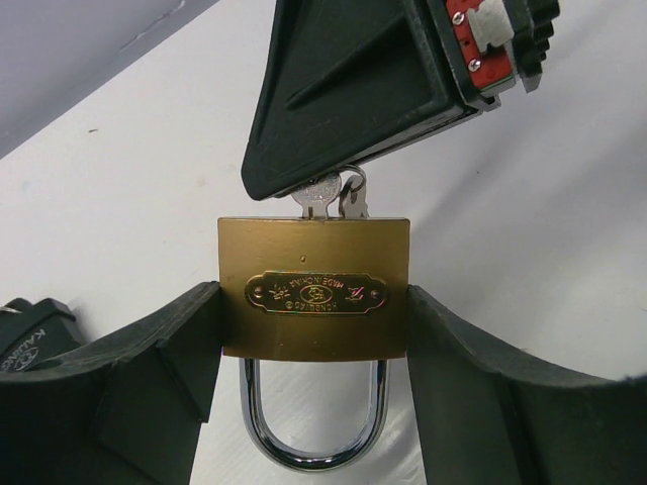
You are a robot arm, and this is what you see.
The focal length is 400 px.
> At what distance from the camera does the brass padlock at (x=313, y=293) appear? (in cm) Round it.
13cm
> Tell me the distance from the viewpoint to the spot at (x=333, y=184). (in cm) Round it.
14cm
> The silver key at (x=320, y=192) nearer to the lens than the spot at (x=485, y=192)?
Yes
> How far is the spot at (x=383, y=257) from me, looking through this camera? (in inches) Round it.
5in
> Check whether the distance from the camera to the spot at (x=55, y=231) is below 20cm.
No
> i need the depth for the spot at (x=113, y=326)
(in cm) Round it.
27cm
